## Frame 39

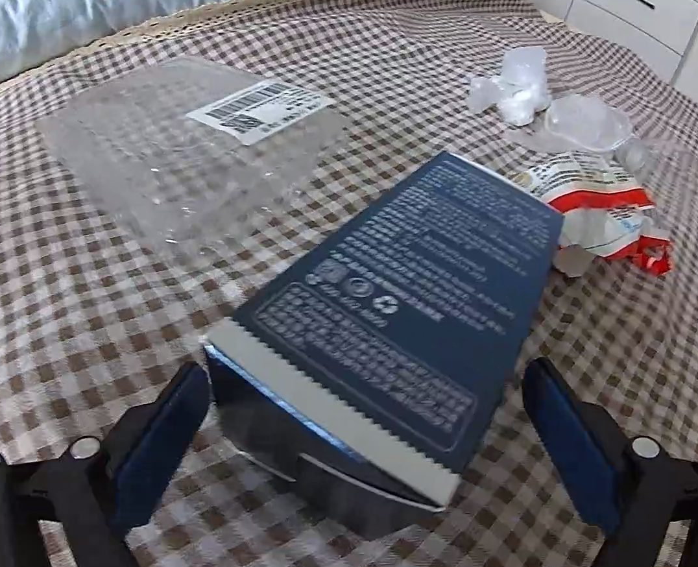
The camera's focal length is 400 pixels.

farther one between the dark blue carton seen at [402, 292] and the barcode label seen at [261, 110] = the barcode label
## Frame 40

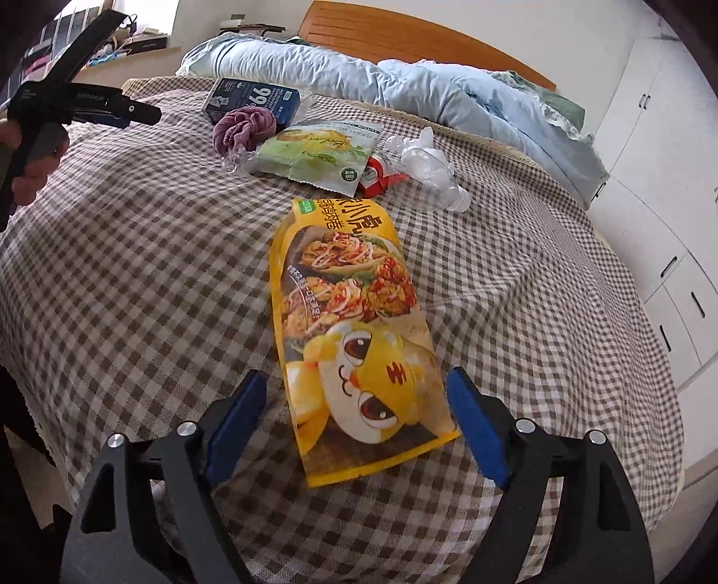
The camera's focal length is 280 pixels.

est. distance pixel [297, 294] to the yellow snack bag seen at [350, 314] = 0.03m
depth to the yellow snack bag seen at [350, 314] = 0.12m
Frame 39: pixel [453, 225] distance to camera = 0.11m
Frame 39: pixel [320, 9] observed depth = 0.39m
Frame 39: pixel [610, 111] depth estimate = 0.26m
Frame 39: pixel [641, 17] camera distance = 0.79m
